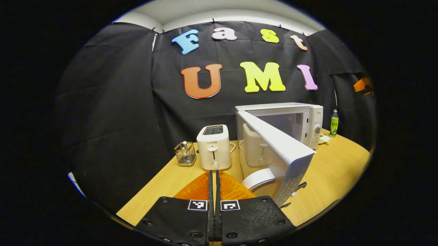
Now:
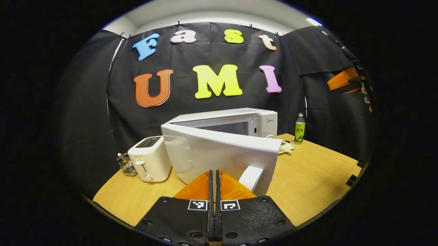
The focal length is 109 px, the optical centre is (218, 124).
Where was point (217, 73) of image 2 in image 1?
[262, 70]
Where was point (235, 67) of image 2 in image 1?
[277, 65]
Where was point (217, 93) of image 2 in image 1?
[264, 88]
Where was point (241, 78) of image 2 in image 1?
[283, 75]
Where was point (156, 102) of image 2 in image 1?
[207, 94]
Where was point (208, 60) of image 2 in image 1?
[252, 58]
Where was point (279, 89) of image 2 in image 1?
[315, 87]
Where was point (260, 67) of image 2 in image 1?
[297, 66]
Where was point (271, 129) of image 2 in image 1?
[319, 120]
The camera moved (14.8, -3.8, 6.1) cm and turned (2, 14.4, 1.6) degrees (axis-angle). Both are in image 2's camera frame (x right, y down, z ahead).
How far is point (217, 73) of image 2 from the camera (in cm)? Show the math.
Match in image 1: (262, 70)
Lens distortion: too large to triangulate
Depth ~ 69.9 cm
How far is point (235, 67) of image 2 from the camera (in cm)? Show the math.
Match in image 1: (277, 65)
Lens distortion: too large to triangulate
Depth ~ 71.4 cm
